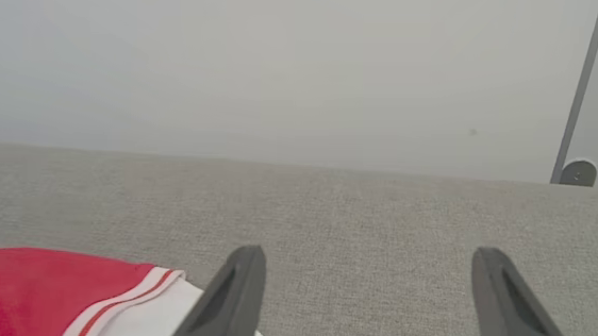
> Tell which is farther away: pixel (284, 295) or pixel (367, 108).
Pixel (367, 108).
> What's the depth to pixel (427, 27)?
0.516 m.
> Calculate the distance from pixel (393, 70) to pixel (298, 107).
0.110 m.
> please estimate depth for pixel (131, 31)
0.570 m.
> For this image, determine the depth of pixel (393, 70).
0.543 m.
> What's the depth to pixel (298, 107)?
0.582 m.
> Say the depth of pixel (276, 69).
0.565 m.
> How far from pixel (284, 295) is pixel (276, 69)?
0.341 m.
